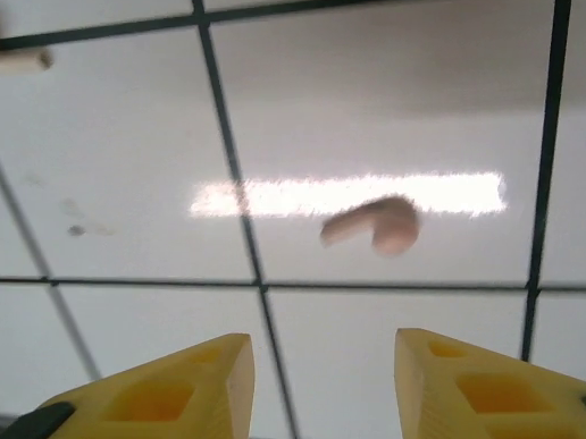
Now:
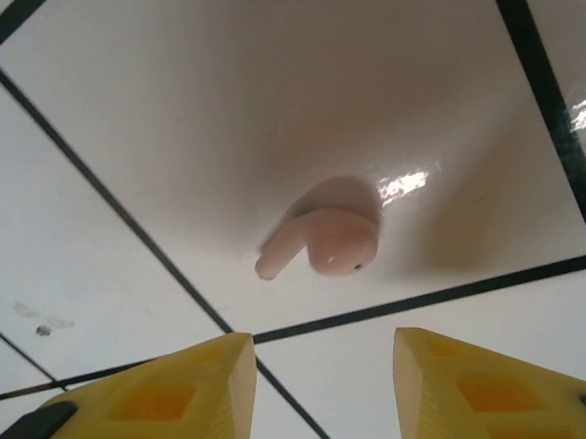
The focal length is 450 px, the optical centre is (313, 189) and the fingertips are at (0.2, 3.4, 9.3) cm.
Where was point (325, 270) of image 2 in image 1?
[379, 251]
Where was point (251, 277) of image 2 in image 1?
[312, 241]
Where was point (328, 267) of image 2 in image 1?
[383, 249]
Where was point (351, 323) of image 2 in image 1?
[353, 295]
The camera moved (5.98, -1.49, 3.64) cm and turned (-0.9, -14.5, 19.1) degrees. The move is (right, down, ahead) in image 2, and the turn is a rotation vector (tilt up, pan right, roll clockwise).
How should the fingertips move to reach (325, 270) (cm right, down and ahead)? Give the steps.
Same point in image 1: (379, 251)
Lens distortion: small
With the camera's turn undone = (379, 251) rotated by (0.9, 14.5, -19.1) degrees = (518, 202)
Shift in x = 518 - 325 = 193 px
Pixels from centre = 518 - 313 = 205 px
Depth = (focal length * move right - pixels from centre * move ahead) / shift = (450 * 5.98 - 205 * 3.64) / 193 = (2691 - 746.2) / 193 = 1944.8 / 193 = 10.1 cm
Right of the camera = (x - centre x) * depth / focal length = (325 - 313) * 10.1 / 450 = 0.3 cm
Down from the camera = (y - centre y) * depth / focal length = (270 - 189) * 10.1 / 450 = 1.8 cm
Offset = (right, down, depth) - fingertips = (0.3, 1.8, 10.1) - (0.2, 3.4, 9.3) = (0.1, -1.6, 0.8) cm
Between the fingers? maybe
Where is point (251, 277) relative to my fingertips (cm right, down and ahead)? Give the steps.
Same point in image 1: (312, 241)
Lens distortion: small
With the camera's turn undone = (312, 241) rotated by (0.9, 14.5, -19.1) degrees = (443, 214)
Shift in x = 443 - 251 = 192 px
Pixels from centre = 443 - 313 = 130 px
Depth = (focal length * move right - pixels from centre * move ahead) / shift = (450 * 5.98 - 130 * 3.64) / 192 = (2691 - 473.2) / 192 = 2217.8 / 192 = 11.6 cm
Right of the camera = (x - centre x) * depth / focal length = (251 - 313) * 11.6 / 450 = -1.6 cm
Down from the camera = (y - centre y) * depth / focal length = (277 - 189) * 11.6 / 450 = 2.3 cm
Offset = (right, down, depth) - fingertips = (-1.6, 2.3, 11.6) - (0.2, 3.4, 9.3) = (-1.8, -1.1, 2.3) cm
Between the fingers? no
